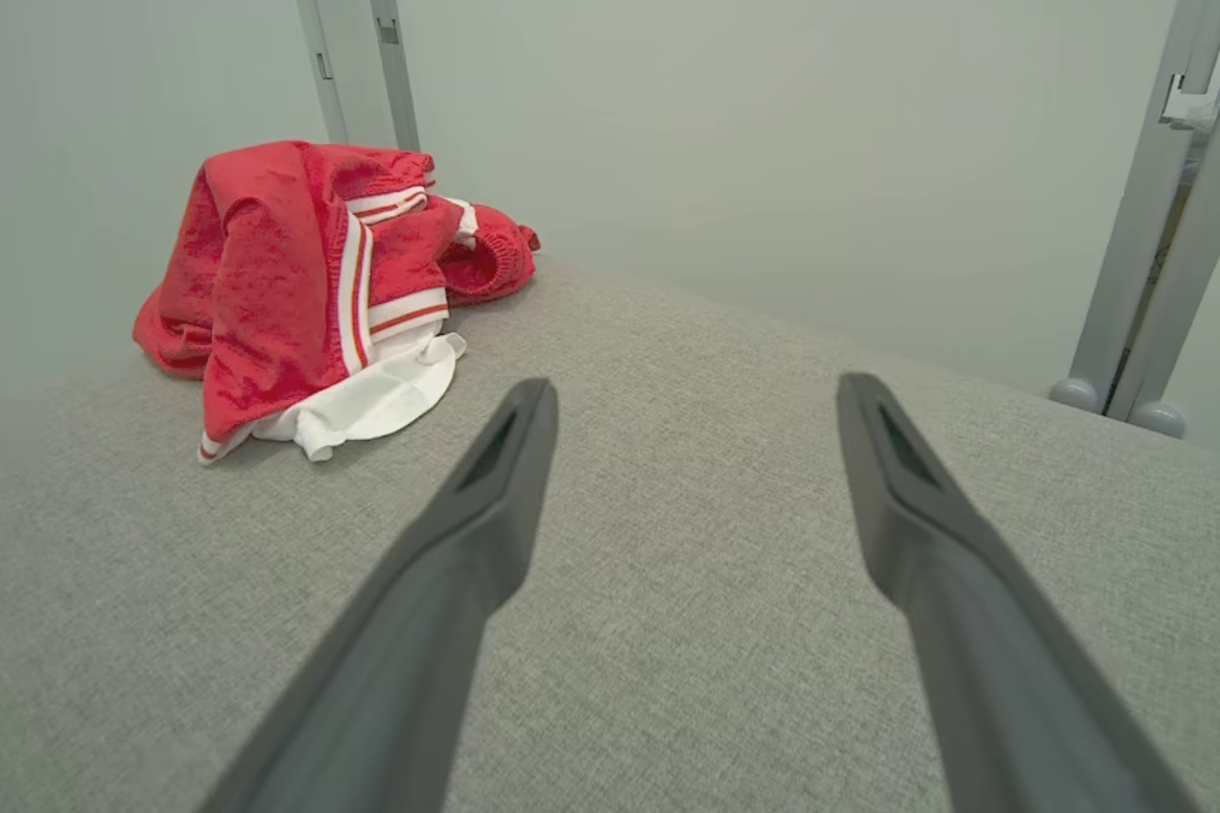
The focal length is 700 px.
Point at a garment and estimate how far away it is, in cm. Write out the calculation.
Pixel: (328, 260)
Edges: (184, 215), (438, 398)
Apparent size = √((438 - 184)² + (398 - 215)²) = 313 px
Real size ≈ 16.7 cm
Distance from the camera = focal length × real size / apparent size = 700 × 16.7 / 313 = 37.3 cm
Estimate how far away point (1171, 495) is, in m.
0.29
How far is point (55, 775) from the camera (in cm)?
19.6
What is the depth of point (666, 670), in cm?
21.5
